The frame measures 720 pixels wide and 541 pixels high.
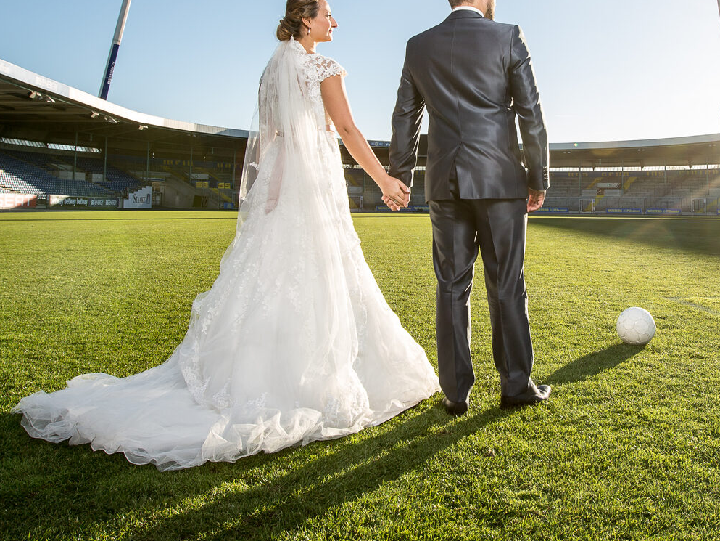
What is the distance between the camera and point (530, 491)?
206cm

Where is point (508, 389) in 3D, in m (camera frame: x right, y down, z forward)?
(0.68, 0.52, 2.86)

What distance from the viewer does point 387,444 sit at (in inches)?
103

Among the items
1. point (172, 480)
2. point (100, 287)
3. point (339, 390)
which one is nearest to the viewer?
point (172, 480)

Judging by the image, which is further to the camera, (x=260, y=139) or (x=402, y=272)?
(x=402, y=272)

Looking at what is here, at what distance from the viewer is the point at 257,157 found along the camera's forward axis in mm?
3269

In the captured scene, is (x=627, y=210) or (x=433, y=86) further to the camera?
(x=627, y=210)

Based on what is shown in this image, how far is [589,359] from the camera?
3.58 m

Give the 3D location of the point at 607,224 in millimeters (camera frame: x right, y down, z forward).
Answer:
(8582, -1533, 20754)

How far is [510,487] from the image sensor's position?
2.12 metres

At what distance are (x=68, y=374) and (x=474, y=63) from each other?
8.95ft

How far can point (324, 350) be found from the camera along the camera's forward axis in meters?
2.94

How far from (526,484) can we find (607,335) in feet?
7.67

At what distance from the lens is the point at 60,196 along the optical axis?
39.0 m

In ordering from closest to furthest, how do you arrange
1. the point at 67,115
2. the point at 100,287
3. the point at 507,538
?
1. the point at 507,538
2. the point at 100,287
3. the point at 67,115

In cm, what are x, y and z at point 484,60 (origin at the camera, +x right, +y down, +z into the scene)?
(56, -93, 269)

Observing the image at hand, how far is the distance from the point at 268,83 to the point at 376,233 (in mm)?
13667

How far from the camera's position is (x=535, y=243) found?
39.7 ft

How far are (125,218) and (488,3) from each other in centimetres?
2410

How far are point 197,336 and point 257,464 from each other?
2.73ft

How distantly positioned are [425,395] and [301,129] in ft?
4.51

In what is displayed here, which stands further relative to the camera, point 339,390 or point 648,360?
point 648,360

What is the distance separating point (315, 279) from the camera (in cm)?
303
